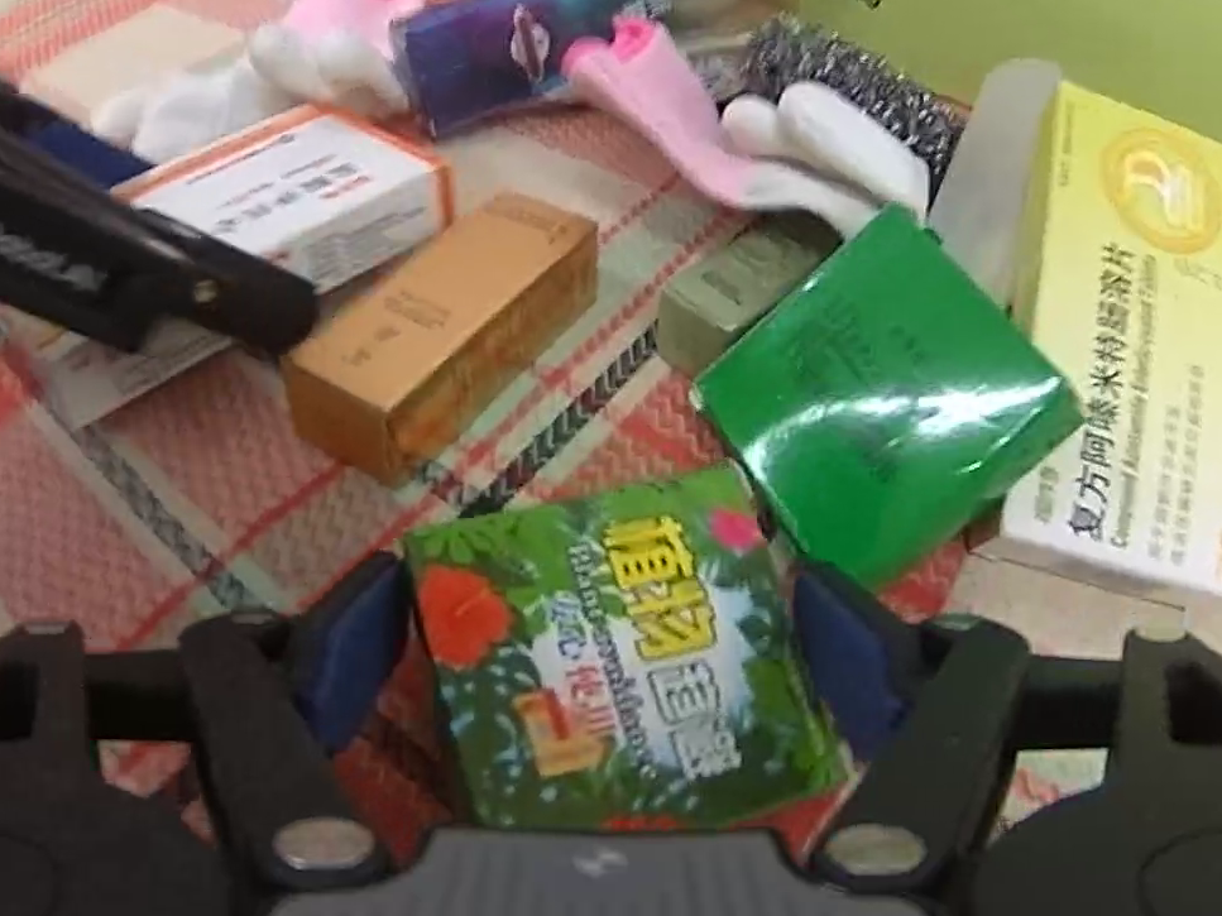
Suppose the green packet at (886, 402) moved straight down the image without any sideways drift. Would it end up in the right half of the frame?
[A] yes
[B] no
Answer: A
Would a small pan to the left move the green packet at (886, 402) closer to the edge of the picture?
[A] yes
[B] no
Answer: A
